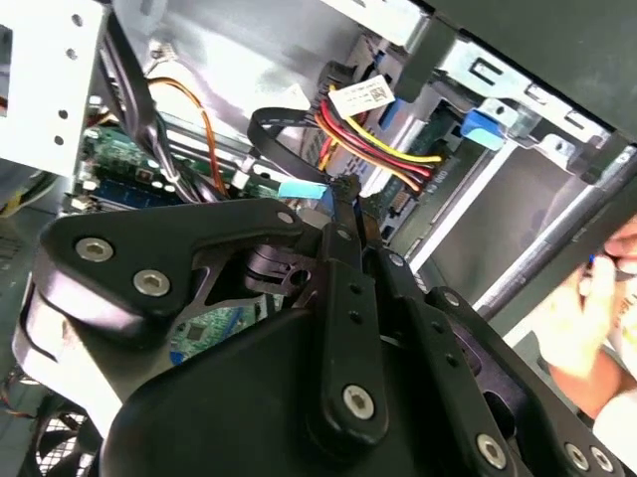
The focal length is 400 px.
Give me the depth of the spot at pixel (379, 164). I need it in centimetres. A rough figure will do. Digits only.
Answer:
16
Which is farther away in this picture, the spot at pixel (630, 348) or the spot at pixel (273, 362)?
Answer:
spot at pixel (630, 348)
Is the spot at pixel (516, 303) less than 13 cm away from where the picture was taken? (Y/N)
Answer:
N
